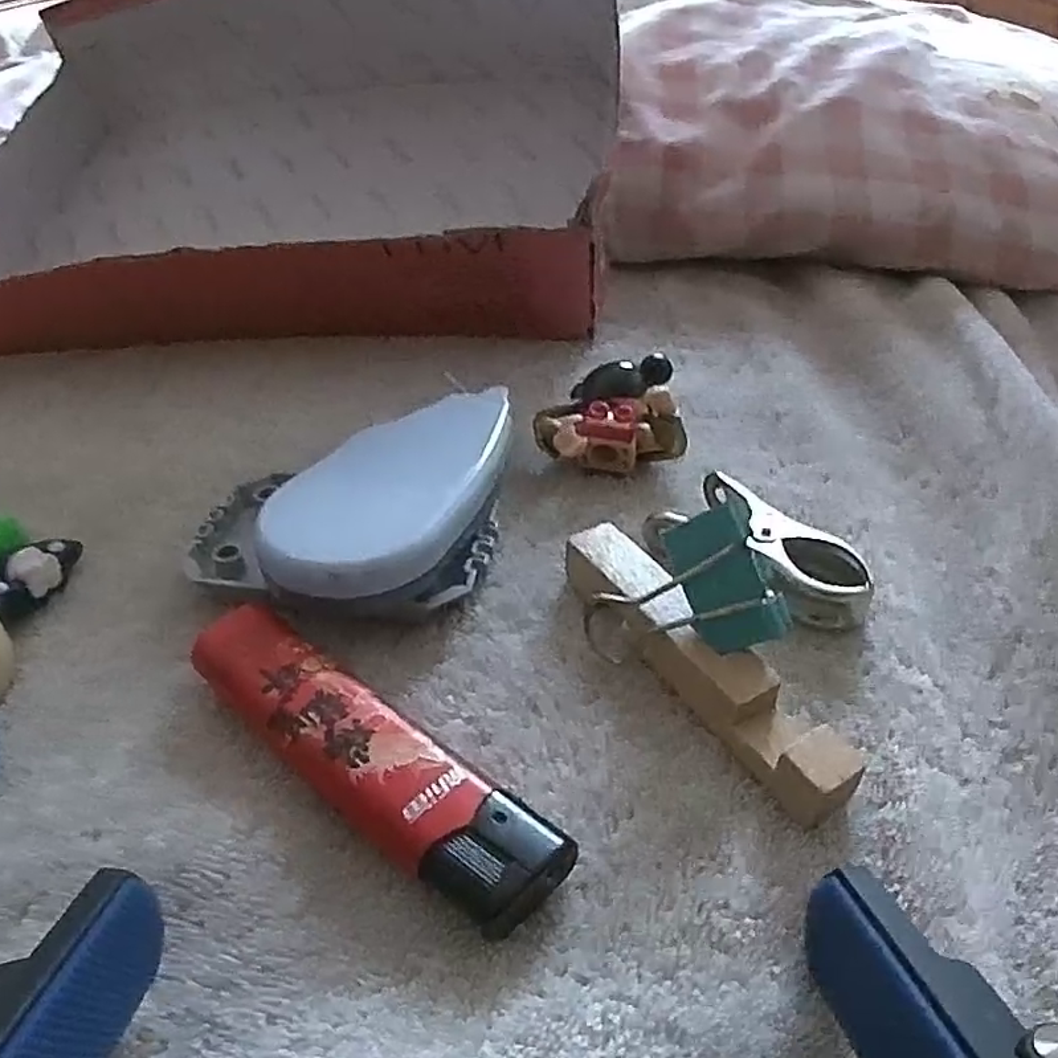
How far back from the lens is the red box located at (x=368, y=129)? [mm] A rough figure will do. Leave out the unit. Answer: 312
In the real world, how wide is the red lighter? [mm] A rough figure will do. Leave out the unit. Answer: 18
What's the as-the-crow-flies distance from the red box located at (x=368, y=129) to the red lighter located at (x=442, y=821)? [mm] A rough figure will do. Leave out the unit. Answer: 326
